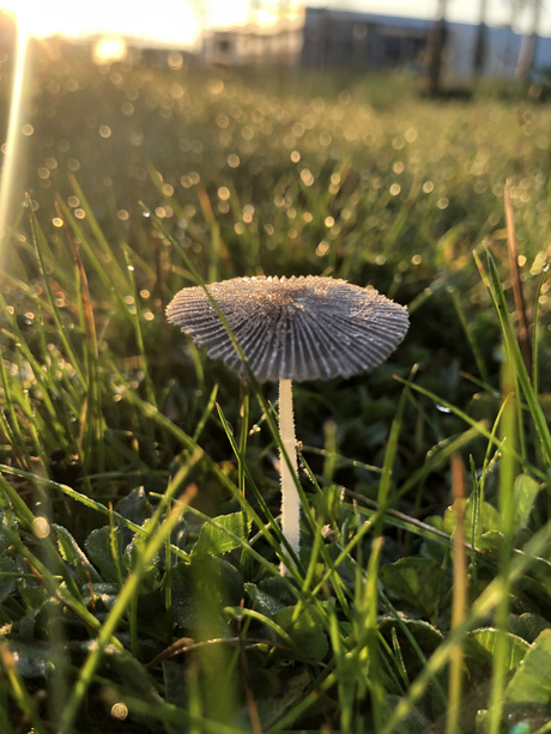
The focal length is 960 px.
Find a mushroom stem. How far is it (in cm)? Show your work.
Location: (289, 471)
Edge pixels: (284, 380), (286, 574)
Size in pixels = sqrt((286 - 284)^2 + (574 - 380)^2) = 194 px
Real size: about 2.3 cm
Depth = focal length * real size / size in pixels = 960 * 2.3 / 194 = 11.4 cm
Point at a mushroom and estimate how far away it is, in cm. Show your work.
Location: (291, 345)
Edge pixels: (260, 278), (296, 556)
Size in pixels = sqrt((296 - 260)^2 + (556 - 278)^2) = 280 px
Real size: about 3.2 cm
Depth = focal length * real size / size in pixels = 960 * 3.2 / 280 = 11.0 cm
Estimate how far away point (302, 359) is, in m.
0.102
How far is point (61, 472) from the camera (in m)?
0.134
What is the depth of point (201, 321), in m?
0.110
